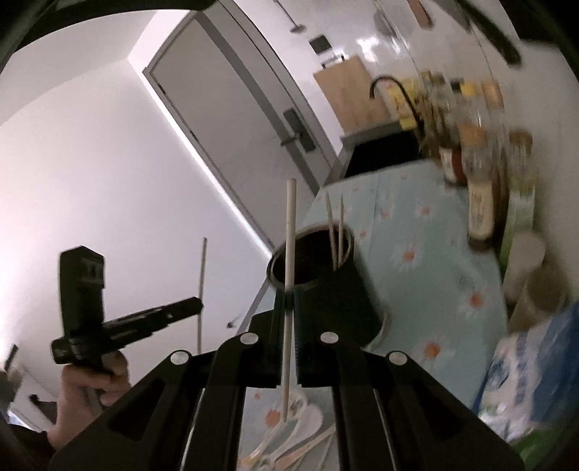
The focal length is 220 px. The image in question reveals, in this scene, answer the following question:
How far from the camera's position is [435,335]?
22.9 centimetres

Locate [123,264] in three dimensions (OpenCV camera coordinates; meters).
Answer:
(-0.999, 0.148, 1.083)

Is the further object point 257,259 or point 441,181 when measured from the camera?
point 257,259

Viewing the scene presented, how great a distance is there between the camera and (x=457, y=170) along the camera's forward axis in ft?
1.213

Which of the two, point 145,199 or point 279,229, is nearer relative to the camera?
point 145,199

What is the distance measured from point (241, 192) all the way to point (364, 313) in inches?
61.03

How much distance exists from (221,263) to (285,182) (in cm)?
78.4

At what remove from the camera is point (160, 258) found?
1.290m

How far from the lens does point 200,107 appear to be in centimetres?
123.5

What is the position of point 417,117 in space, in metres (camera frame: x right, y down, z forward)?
(0.556, -0.522, 0.721)

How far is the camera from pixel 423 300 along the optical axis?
0.279 meters

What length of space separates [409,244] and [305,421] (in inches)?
13.66

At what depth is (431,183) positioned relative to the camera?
1.529ft

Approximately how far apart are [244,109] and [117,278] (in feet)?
4.200

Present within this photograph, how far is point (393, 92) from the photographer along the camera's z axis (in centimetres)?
76.2

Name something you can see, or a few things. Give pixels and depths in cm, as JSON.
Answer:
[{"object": "curved black faucet", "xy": [405, 94], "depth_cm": 66.8}]

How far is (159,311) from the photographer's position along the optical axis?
177mm

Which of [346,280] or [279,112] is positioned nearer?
[346,280]
